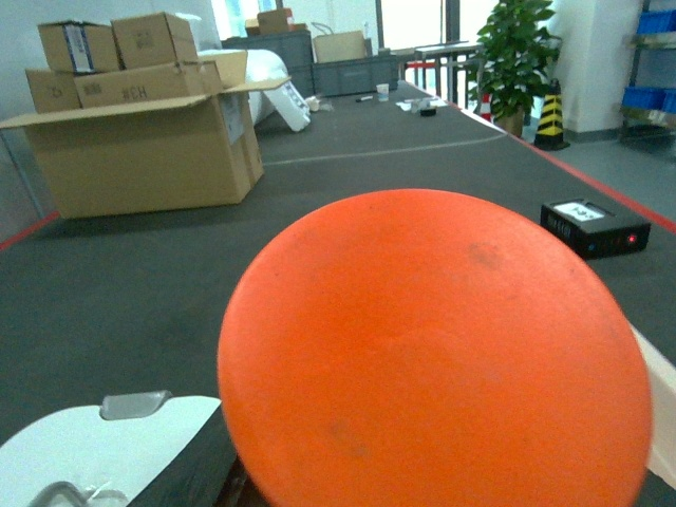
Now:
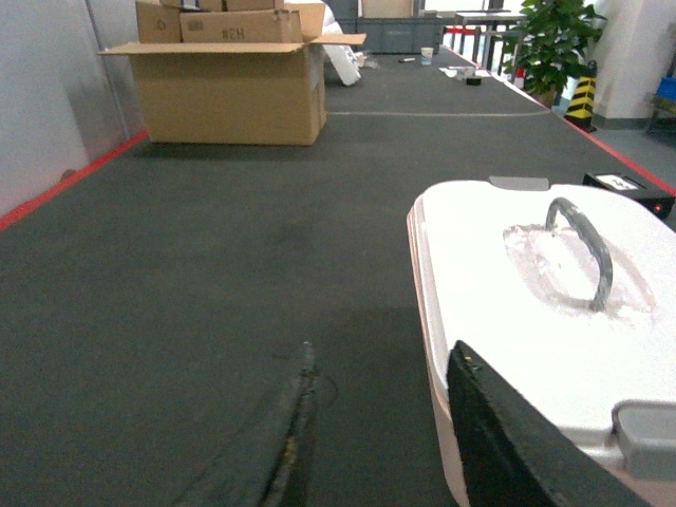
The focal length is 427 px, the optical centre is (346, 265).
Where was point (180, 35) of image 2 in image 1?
[78, 101]
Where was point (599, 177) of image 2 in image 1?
[558, 208]
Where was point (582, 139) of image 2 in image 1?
[541, 162]
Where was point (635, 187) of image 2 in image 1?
[601, 215]
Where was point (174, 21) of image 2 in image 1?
[70, 87]
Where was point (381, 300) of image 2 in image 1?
hidden
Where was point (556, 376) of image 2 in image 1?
out of view
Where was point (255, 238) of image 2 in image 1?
[134, 336]
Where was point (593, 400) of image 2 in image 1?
out of view
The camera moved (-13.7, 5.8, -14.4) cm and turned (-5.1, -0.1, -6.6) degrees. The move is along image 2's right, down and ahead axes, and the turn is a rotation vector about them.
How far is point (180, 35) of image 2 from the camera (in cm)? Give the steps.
Same point in image 1: (78, 101)
Lens distortion: small
Without the rotation = (78, 101) rotated by (5.1, 0.1, 6.6) degrees = (91, 24)
Disparity in x = 91 − 180 = -89 px
Pixels from centre = 91 − 346 = -255 px
Depth = (focal length × move right − pixels from centre × move ahead) / disparity = (427 × (-13.7) − (-255) × (-14.4)) / (-89) = (-5849.9 − 3672) / (-89) = -9521.9 / (-89) = 107.0 cm
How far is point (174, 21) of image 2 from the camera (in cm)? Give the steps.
Same point in image 1: (70, 87)
Lens distortion: small
Without the rotation = (70, 87) rotated by (5.1, 0.1, 6.6) degrees = (84, 8)
Disparity in x = 84 − 174 = -90 px
Pixels from centre = 84 − 346 = -262 px
Depth = (focal length × move right − pixels from centre × move ahead) / disparity = (427 × (-13.7) − (-262) × (-14.4)) / (-90) = (-5849.9 − 3772.8) / (-90) = -9622.7 / (-90) = 106.9 cm
